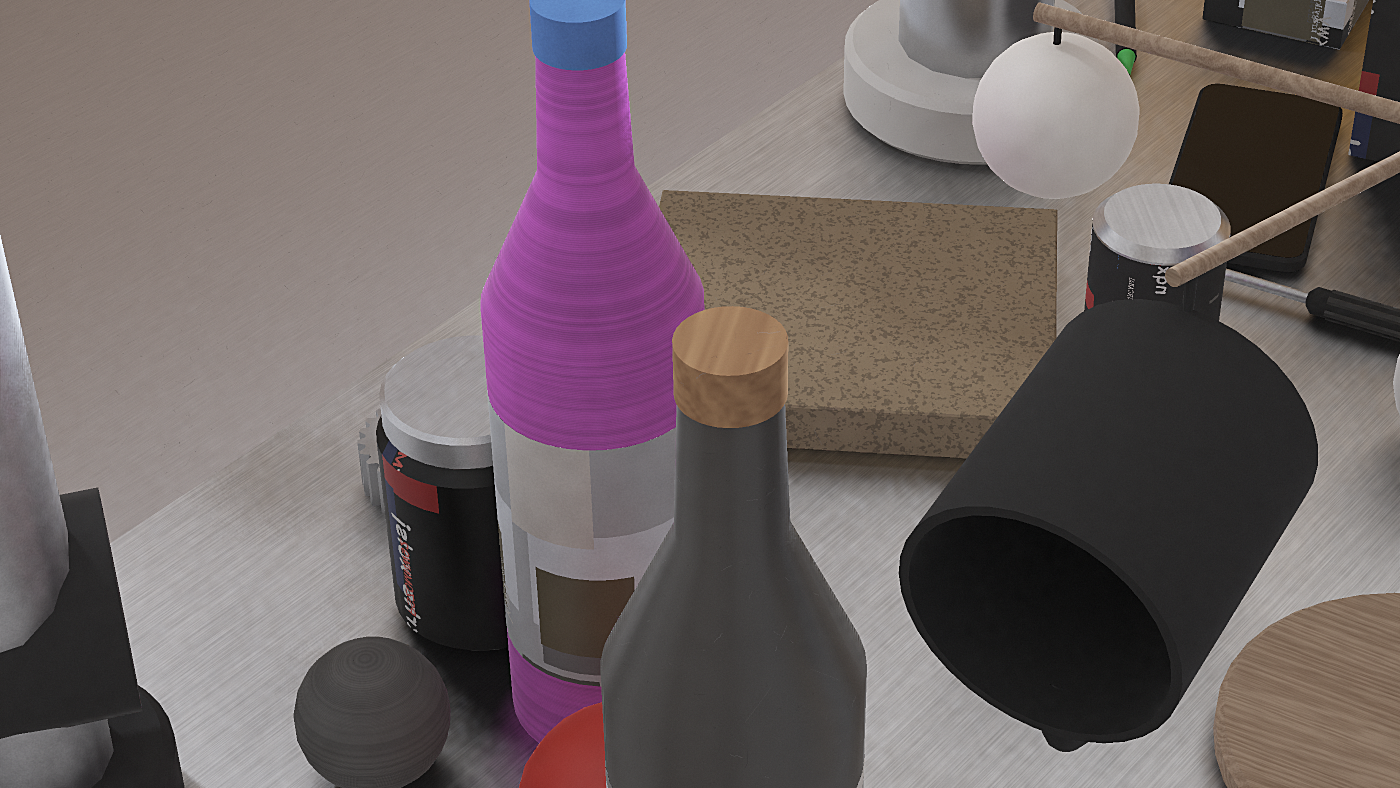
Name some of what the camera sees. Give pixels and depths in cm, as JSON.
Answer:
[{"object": "mug", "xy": [1130, 484], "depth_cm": 65.2}]

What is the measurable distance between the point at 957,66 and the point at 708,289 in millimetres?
203

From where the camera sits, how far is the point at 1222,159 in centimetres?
127.5

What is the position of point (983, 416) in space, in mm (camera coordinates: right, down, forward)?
(118, 9, 1095)

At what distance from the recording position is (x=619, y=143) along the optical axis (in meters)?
0.839

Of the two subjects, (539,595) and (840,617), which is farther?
(539,595)

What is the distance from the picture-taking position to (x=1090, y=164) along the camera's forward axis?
0.879 m

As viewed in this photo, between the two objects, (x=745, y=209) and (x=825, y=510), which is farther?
(x=745, y=209)

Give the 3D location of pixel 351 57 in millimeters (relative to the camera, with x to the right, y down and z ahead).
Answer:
(-345, -333, 2594)

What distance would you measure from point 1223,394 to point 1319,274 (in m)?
0.558

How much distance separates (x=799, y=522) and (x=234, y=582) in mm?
231

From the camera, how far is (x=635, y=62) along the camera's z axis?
2.578 m

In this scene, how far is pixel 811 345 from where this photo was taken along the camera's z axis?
1.136 metres

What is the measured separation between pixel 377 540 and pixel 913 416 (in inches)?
9.00

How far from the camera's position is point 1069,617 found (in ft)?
2.362

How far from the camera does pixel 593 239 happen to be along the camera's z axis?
84.8cm

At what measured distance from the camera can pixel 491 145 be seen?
96.96 inches

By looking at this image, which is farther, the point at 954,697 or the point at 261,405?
the point at 261,405
